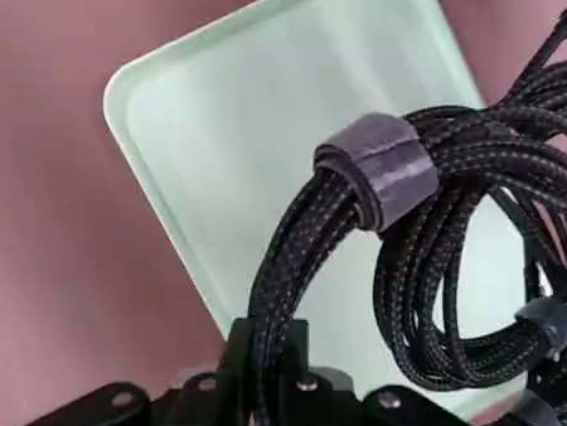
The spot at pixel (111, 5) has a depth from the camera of 35.8 cm.
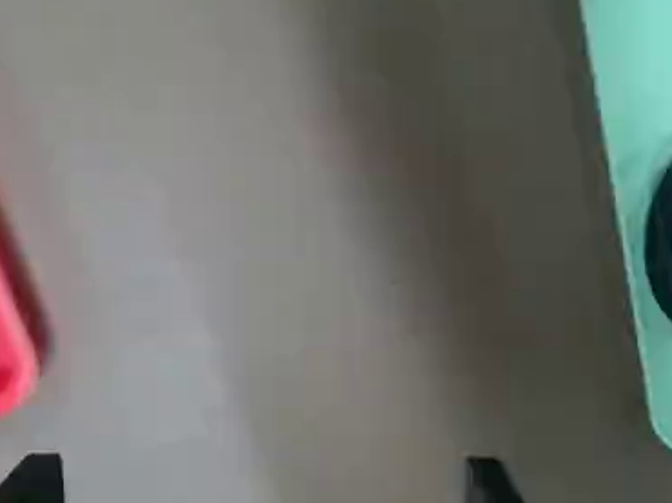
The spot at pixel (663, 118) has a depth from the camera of 48.9 cm.
